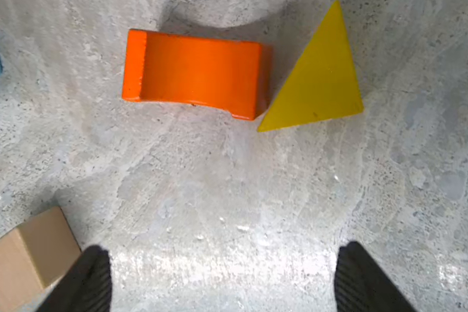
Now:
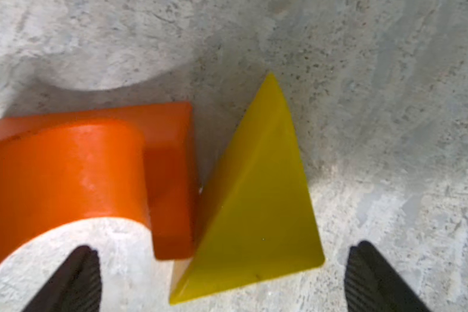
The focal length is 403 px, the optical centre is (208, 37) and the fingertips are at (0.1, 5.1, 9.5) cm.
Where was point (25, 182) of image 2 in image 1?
[175, 57]
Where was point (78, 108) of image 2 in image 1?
[208, 35]
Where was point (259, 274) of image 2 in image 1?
[317, 114]
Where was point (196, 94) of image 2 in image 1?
[283, 24]
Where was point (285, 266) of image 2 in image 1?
[336, 111]
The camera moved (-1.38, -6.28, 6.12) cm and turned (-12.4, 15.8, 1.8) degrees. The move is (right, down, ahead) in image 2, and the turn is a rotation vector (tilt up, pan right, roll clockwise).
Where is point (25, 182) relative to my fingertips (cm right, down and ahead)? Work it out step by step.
Match in image 1: (175, 57)
Lens distortion: small
Corrected for the turn = (175, 57) rotated by (12.4, -15.8, -1.8) degrees = (55, -30)
Parallax in y = -30 - 182 = -212 px
Pixels from centre = -30 - 37 = -67 px
Depth = (focal length * move down - pixels from centre * move ahead) / parallax = (403 * (-6.28) - (-67) * 6.12) / (-212) = (-2530.84 - (-410.04)) / (-212) = -2120.8 / (-212) = 10.0 cm
Right of the camera ~ -4.6 cm
Down from the camera ~ 3.4 cm
From the fingertips = (right, down, depth) - fingertips = (-4.6, 3.4, 10.0) - (0.1, 5.1, 9.5) = (-4.7, -1.7, 0.5) cm
Between the fingers? maybe
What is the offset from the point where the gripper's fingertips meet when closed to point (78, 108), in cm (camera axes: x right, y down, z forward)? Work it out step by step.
Match in image 1: (208, 35)
Lens distortion: small
Corrected for the turn = (208, 35) rotated by (12.4, -15.8, -1.8) degrees = (91, -54)
Parallax in y = -54 - 108 = -162 px
Pixels from centre = -54 - 37 = -91 px
Depth = (focal length * move down - pixels from centre * move ahead) / parallax = (403 * (-6.28) - (-91) * 6.12) / (-162) = (-2530.84 - (-556.92)) / (-162) = -1973.92 / (-162) = 12.2 cm
Right of the camera ~ -4.0 cm
Down from the camera ~ 2.0 cm
From the fingertips = (right, down, depth) - fingertips = (-4.0, 2.0, 12.2) - (0.1, 5.1, 9.5) = (-4.1, -3.1, 2.7) cm
Between the fingers? no
